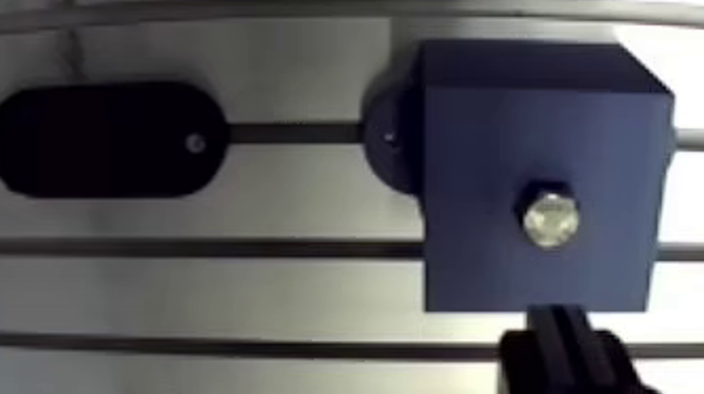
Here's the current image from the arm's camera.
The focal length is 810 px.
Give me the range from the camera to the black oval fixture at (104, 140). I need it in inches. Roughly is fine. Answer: 12 inches
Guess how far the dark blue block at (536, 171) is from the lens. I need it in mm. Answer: 236 millimeters
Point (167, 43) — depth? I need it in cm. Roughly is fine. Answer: 30 centimeters
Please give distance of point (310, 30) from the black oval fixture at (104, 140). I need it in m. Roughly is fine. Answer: 0.09 meters
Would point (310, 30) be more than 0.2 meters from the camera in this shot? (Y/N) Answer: Y
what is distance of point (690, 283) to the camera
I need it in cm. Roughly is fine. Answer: 32 centimeters
